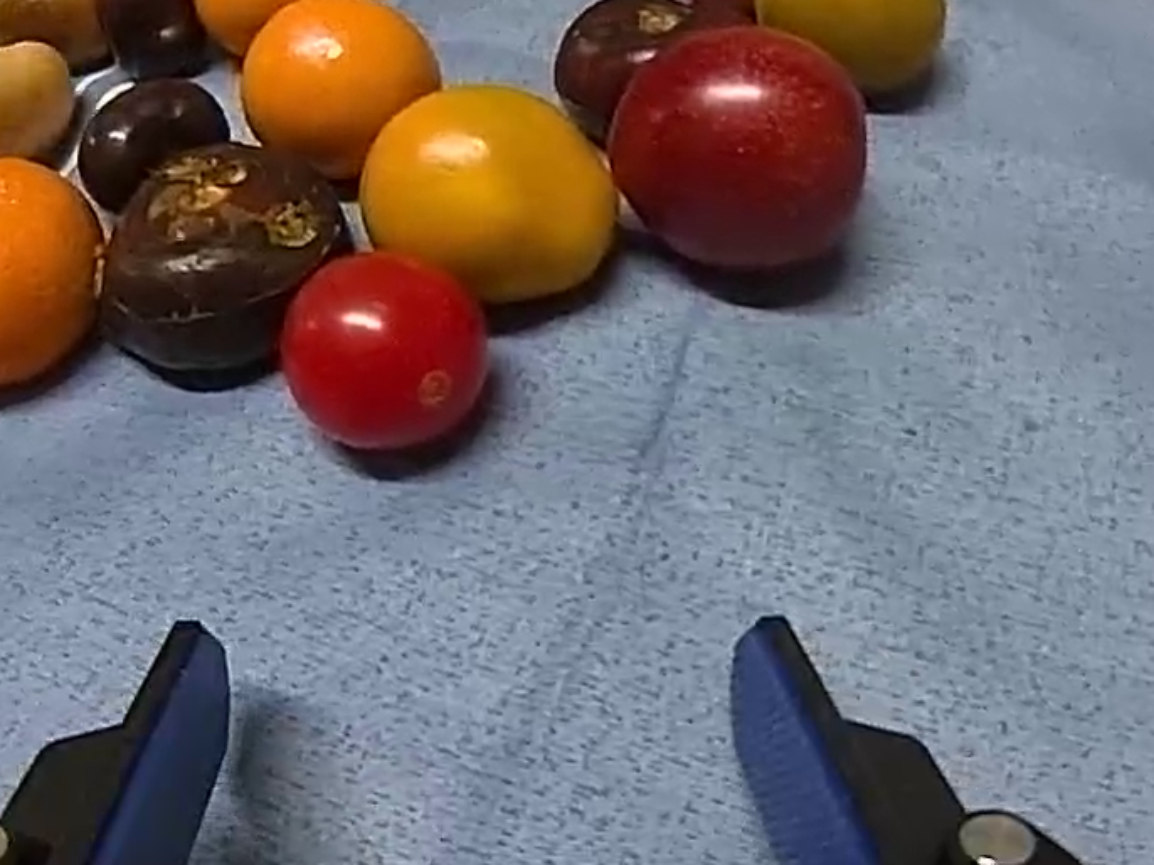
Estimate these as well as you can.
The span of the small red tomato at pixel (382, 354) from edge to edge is 0.03 m.
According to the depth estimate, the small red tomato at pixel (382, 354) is 0.14 m from the camera.
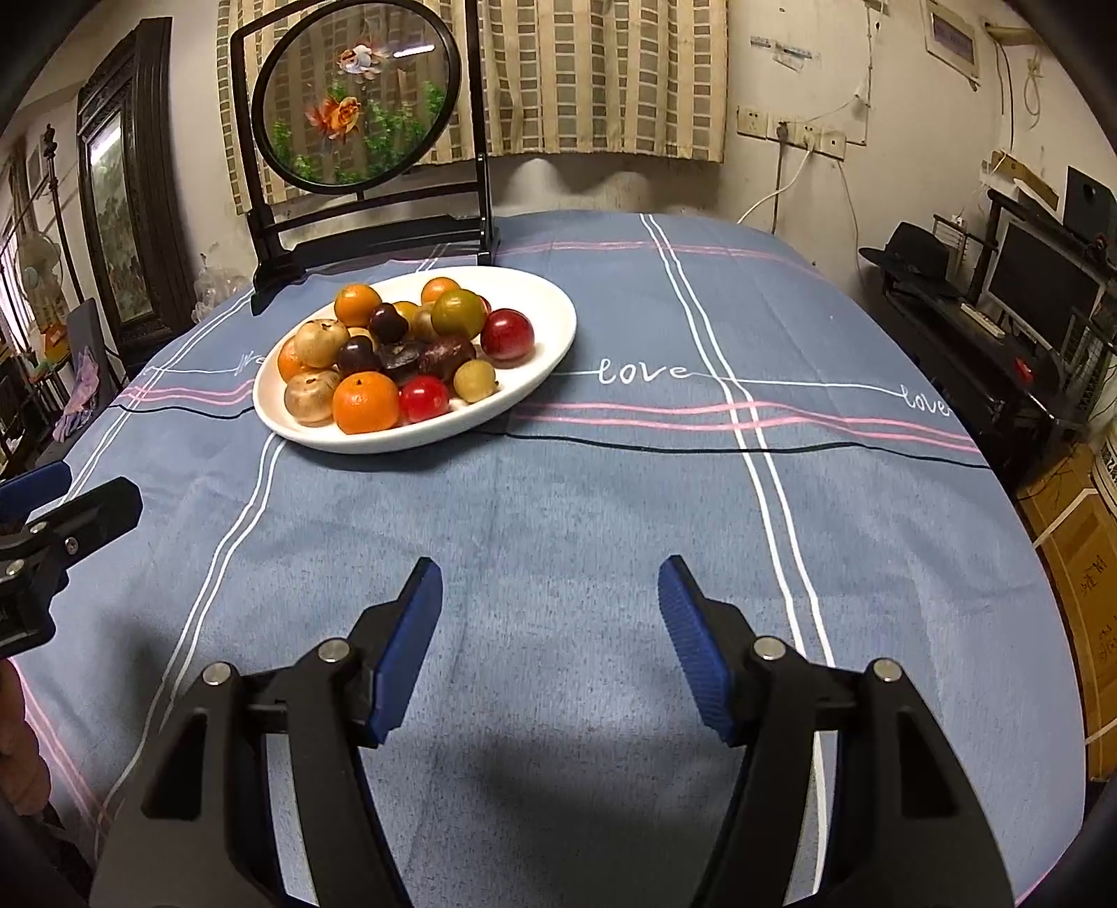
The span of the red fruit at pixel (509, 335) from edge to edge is 0.04 m.
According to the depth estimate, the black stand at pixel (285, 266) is 0.51 m from the camera.
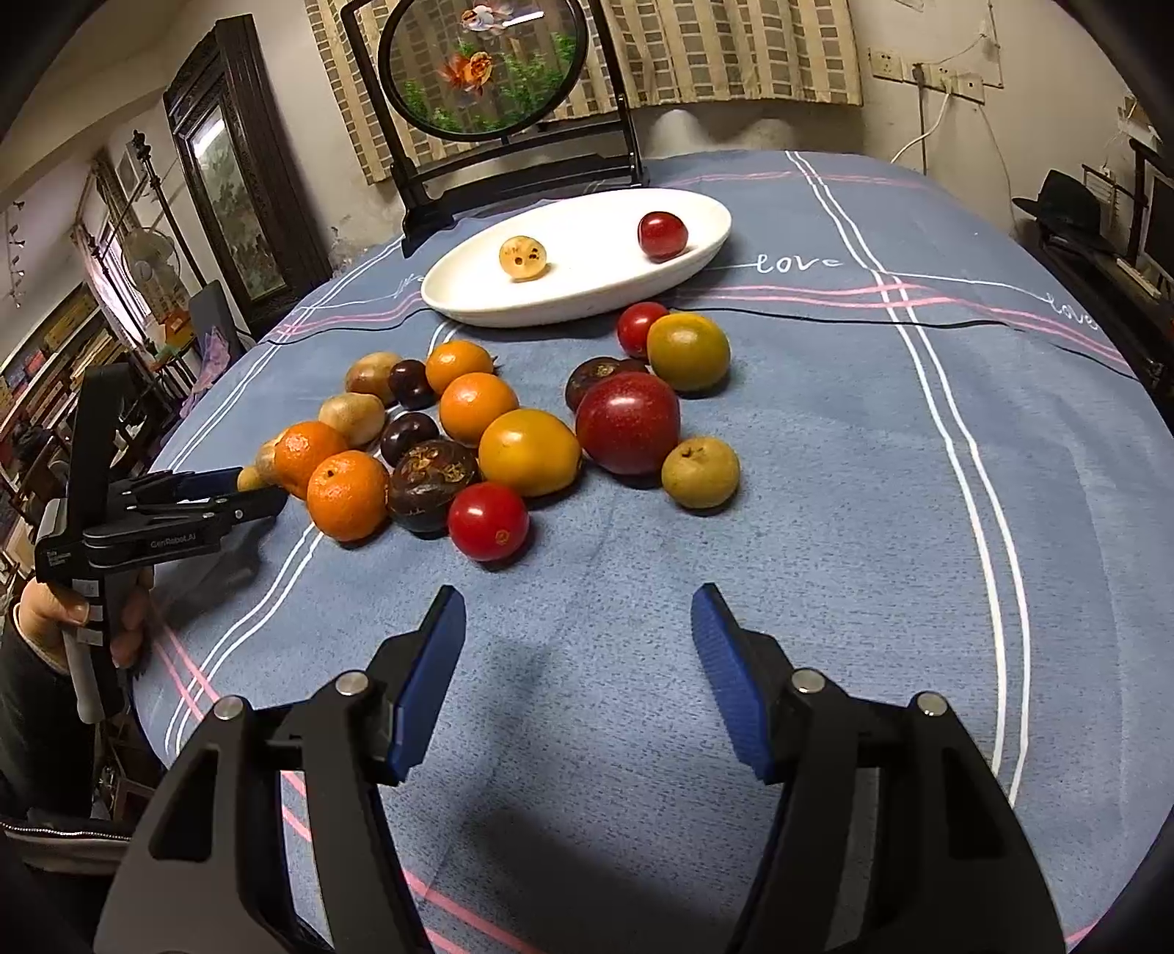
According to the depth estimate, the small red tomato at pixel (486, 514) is 0.16 m from the camera.
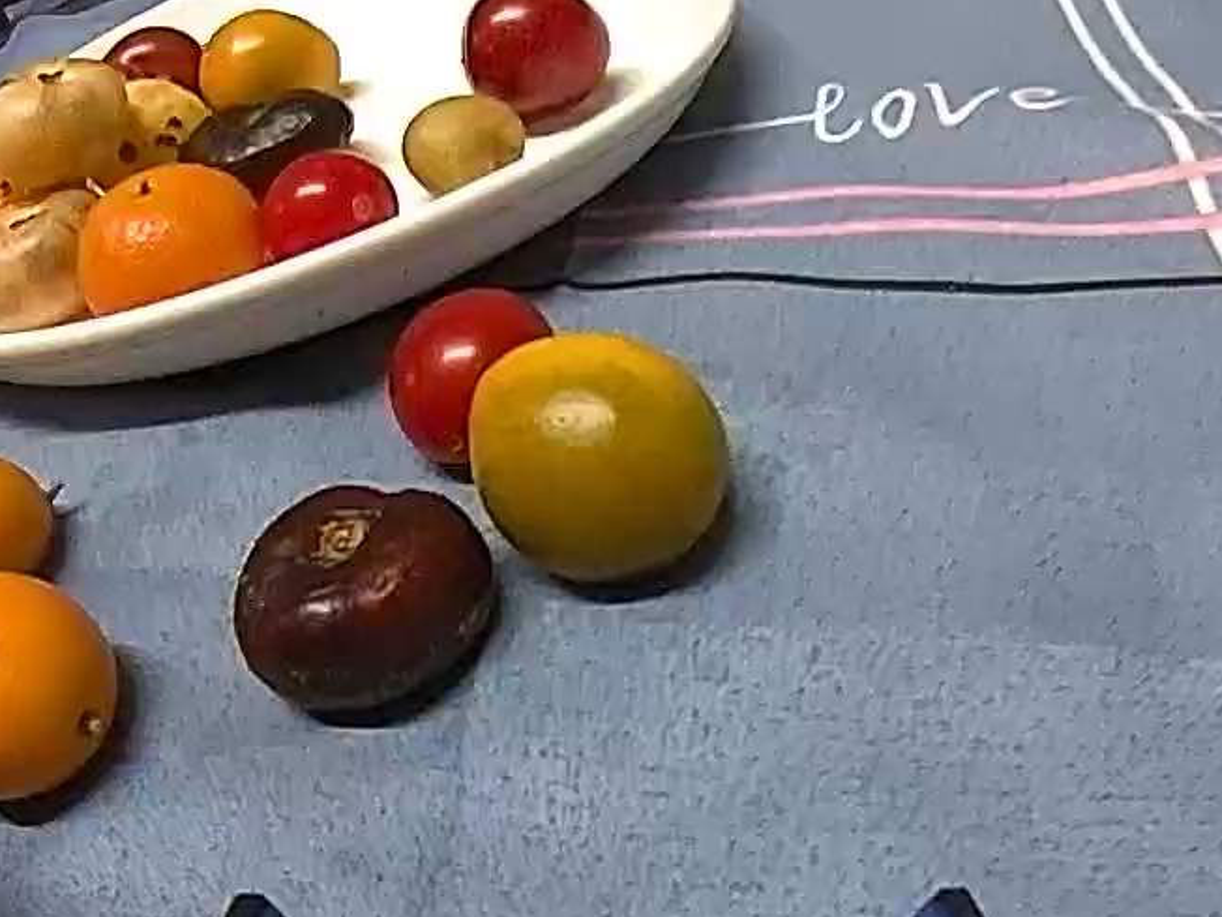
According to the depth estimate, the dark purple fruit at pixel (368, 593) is 0.16 m from the camera.
